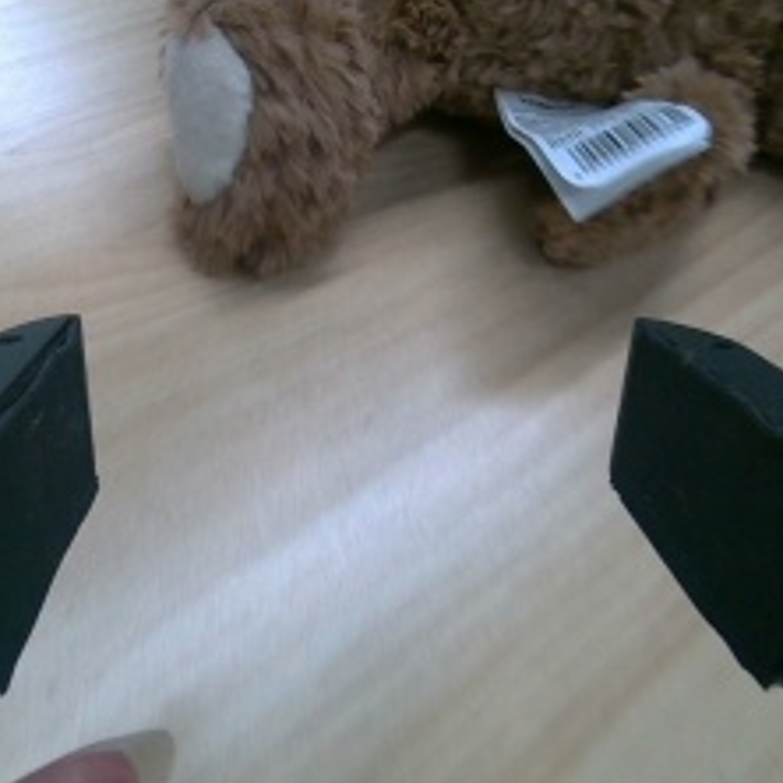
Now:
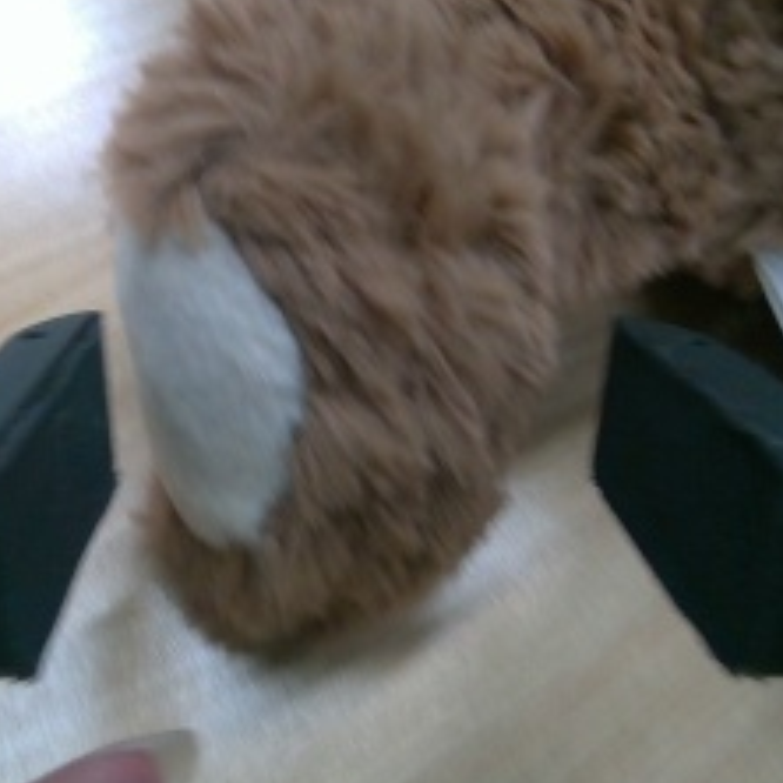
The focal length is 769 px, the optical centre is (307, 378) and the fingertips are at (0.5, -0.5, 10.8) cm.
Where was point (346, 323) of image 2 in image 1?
[270, 61]
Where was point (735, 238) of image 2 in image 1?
[477, 73]
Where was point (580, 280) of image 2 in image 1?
[394, 85]
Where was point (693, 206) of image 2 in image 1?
[448, 50]
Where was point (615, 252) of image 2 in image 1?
[412, 73]
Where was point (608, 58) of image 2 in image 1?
out of view
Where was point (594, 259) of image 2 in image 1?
[401, 76]
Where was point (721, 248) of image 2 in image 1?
[472, 80]
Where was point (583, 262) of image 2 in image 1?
[395, 77]
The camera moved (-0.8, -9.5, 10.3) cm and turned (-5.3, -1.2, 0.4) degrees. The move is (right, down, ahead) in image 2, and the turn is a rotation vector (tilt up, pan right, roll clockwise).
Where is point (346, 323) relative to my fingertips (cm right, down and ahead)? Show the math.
Same point in image 1: (270, 61)
Lens distortion: small
With the camera's turn undone = (270, 61) rotated by (5.3, 1.2, -0.4) degrees = (282, -25)
Disparity in y = -25 − 323 = -348 px
Pixels from centre = -25 − 378 = -403 px
Depth = (focal length × move down − pixels from centre × move ahead) / disparity = (769 × (-9.5) − (-403) × 10.3) / (-348) = (-7305.5 − (-4150.9)) / (-348) = -3154.6 / (-348) = 9.1 cm
Right of the camera = (x − centre x) × depth / focal length = (346 − 307) × 9.1 / 769 = 0.5 cm
Down from the camera = (y − centre y) × depth / focal length = (323 − 378) × 9.1 / 769 = -0.7 cm
From the fingertips = (right, down, depth) − fingertips = (0.5, -0.7, 9.1) − (0.5, -0.5, 10.8) = (0.0, -0.2, -1.7) cm
Is that point where the fingertips would close? yes
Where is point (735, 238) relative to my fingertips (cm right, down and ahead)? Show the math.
Same point in image 1: (477, 73)
Lens distortion: small
With the camera's turn undone = (477, 73) rotated by (5.3, 1.2, -0.4) degrees = (499, -16)
Disparity in y = -16 − 238 = -254 px
Pixels from centre = -16 − 378 = -394 px
Depth = (focal length × move down − pixels from centre × move ahead) / disparity = (769 × (-9.5) − (-394) × 10.3) / (-254) = (-7305.5 − (-4058.2)) / (-254) = -3247.3 / (-254) = 12.8 cm
Right of the camera = (x − centre x) × depth / focal length = (735 − 307) × 12.8 / 769 = 7.1 cm
Down from the camera = (y − centre y) × depth / focal length = (238 − 378) × 12.8 / 769 = -2.3 cm
From the fingertips = (right, down, depth) − fingertips = (7.1, -2.3, 12.8) − (0.5, -0.5, 10.8) = (6.6, -1.8, 2.0) cm
Is that point where the fingertips would close? no
